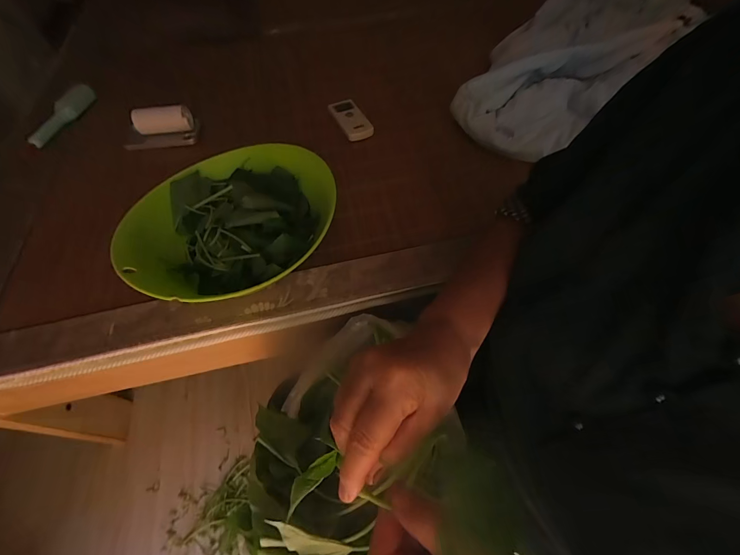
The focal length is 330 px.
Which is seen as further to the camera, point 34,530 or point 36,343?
point 34,530

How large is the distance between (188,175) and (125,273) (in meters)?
0.197

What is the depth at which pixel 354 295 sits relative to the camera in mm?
469

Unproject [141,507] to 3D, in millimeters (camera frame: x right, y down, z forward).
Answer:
(-526, 530, 750)

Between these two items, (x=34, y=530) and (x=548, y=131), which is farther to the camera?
(x=34, y=530)

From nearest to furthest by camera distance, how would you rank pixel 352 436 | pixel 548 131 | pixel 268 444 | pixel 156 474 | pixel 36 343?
pixel 352 436
pixel 268 444
pixel 36 343
pixel 548 131
pixel 156 474

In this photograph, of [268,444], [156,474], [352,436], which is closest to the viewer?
[352,436]

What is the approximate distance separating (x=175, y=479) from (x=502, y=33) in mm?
2314

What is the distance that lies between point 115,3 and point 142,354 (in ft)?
3.685

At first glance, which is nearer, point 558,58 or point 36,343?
point 36,343

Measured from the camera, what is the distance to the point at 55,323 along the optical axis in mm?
453

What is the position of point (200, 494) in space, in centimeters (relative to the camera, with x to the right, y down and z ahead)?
(-39.1, 50.2, 75.4)

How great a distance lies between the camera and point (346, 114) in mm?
705

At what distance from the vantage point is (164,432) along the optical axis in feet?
2.741

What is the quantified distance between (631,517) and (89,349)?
0.578 meters

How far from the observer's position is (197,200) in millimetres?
495

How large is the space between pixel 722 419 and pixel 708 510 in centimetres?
4.7

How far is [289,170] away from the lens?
515mm

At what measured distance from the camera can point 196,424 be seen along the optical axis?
2.755 feet

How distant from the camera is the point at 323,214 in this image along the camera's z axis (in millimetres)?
485

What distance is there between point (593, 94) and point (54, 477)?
153.4cm

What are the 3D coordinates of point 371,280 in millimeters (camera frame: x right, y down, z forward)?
(2, 4, 478)

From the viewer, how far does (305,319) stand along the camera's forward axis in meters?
0.479
